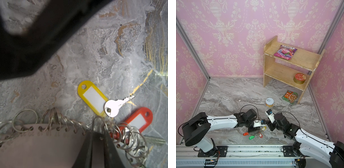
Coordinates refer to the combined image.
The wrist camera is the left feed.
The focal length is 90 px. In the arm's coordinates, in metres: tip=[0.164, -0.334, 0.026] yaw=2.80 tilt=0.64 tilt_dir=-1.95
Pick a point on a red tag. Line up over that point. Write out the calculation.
Red tag: at (138, 120)
Spot straight below the gripper: (97, 132)
Gap right in the image ≈ 0.049 m
Gap up in the image ≈ 0.010 m
Image right, in the arm's axes = (cos(yaw), sin(yaw)) = (cos(2.80), sin(2.80)) = (-0.942, 0.335)
Image up, in the arm's axes = (-sin(yaw), cos(yaw)) = (-0.335, -0.942)
Move = gap right * image right + gap up * image up = 0.049 * (-0.942, 0.335) + 0.010 * (-0.335, -0.942) = (-0.050, 0.007) m
Target = tip + move = (0.164, -0.334) + (-0.050, 0.007) = (0.114, -0.327) m
Length of the move = sqrt((-0.050)^2 + 0.007^2) = 0.050 m
Lined up before the move (within 0.02 m)? 0.050 >= 0.02, so no
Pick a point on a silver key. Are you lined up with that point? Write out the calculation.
Silver key: at (112, 108)
Spot straight below the gripper: (97, 132)
Gap right in the image ≈ 0.019 m
Gap up in the image ≈ 0.024 m
Image right, in the arm's axes = (cos(yaw), sin(yaw)) = (cos(2.80), sin(2.80)) = (-0.942, 0.335)
Image up, in the arm's axes = (-sin(yaw), cos(yaw)) = (-0.335, -0.942)
Move = gap right * image right + gap up * image up = 0.019 * (-0.942, 0.335) + 0.024 * (-0.335, -0.942) = (-0.026, -0.016) m
Target = tip + move = (0.164, -0.334) + (-0.026, -0.016) = (0.138, -0.350) m
Length of the move = sqrt((-0.026)^2 + (-0.016)^2) = 0.031 m
Lined up (within 0.02 m)? 0.031 >= 0.02, so no
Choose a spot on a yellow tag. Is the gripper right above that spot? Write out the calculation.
Yellow tag: at (93, 99)
Spot straight below the gripper: (97, 132)
Gap right in the image ≈ -0.004 m
Gap up in the image ≈ 0.036 m
Image right, in the arm's axes = (cos(yaw), sin(yaw)) = (cos(2.80), sin(2.80)) = (-0.942, 0.335)
Image up, in the arm's axes = (-sin(yaw), cos(yaw)) = (-0.335, -0.942)
Move = gap right * image right + gap up * image up = -0.004 * (-0.942, 0.335) + 0.036 * (-0.335, -0.942) = (-0.008, -0.035) m
Target = tip + move = (0.164, -0.334) + (-0.008, -0.035) = (0.156, -0.369) m
Length of the move = sqrt((-0.008)^2 + (-0.035)^2) = 0.036 m
Lined up (within 0.02 m)? 0.036 >= 0.02, so no
